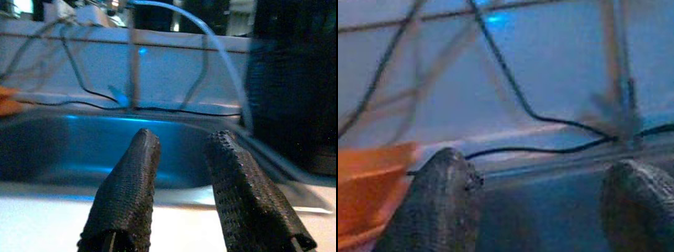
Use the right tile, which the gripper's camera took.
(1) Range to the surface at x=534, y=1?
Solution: 0.629 m.
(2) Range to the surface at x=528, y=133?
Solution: 0.656 m.
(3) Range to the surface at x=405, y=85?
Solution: 0.641 m.
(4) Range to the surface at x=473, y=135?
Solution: 0.661 m.
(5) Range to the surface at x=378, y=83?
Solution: 0.635 m.
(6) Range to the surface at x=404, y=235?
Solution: 0.072 m.
